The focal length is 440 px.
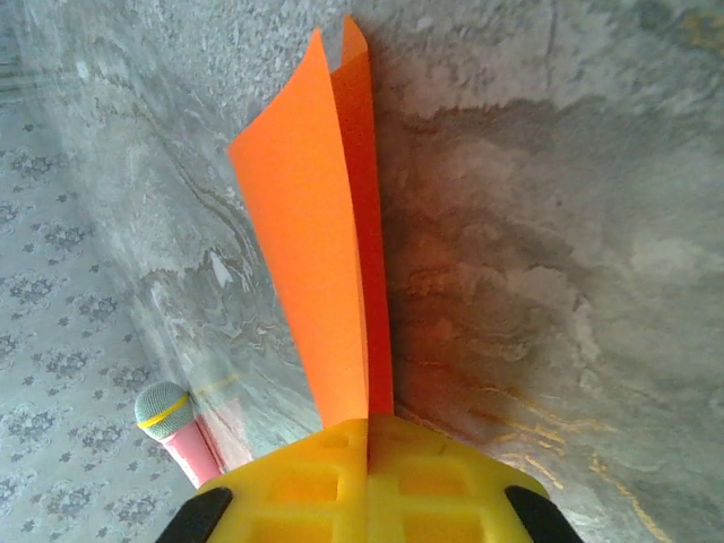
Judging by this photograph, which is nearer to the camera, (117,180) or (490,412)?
(490,412)

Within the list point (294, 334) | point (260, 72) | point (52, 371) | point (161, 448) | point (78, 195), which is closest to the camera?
point (260, 72)

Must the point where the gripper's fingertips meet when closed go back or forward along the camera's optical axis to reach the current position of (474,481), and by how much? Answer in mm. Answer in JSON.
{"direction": "back", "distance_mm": 28}

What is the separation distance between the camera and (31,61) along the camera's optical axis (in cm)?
43.8

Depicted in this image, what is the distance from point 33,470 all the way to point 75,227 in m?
0.335

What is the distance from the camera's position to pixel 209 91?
0.143 meters

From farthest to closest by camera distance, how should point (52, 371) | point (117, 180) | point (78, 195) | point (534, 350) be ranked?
point (52, 371) → point (78, 195) → point (117, 180) → point (534, 350)

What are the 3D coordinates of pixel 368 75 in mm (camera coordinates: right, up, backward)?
(1, 38, -85)

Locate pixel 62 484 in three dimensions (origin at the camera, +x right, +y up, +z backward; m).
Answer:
(-0.405, -0.286, -0.589)

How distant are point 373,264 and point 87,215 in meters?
0.588

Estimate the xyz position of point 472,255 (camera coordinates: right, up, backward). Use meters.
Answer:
(0.020, 0.003, -0.082)

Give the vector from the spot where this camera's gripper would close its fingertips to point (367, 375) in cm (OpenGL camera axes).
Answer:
(0.0, 0.8, -2.4)

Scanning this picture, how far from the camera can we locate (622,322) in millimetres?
64

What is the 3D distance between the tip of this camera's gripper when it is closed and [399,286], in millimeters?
34

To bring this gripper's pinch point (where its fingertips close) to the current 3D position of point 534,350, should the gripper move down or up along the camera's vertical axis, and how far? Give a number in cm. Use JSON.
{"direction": "up", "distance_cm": 2.1}

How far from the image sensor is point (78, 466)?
60.0 cm

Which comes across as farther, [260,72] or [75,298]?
[75,298]

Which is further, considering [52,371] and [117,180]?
[52,371]

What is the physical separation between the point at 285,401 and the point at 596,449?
6.02 inches

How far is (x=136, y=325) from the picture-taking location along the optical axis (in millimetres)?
596

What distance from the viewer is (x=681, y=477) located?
0.066 m

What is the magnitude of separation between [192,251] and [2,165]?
590 millimetres

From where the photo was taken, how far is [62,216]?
2.116ft

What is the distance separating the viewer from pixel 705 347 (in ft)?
0.186

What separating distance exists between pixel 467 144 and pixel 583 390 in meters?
0.046

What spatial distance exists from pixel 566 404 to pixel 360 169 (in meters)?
0.060

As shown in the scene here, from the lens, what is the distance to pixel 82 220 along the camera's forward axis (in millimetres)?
643
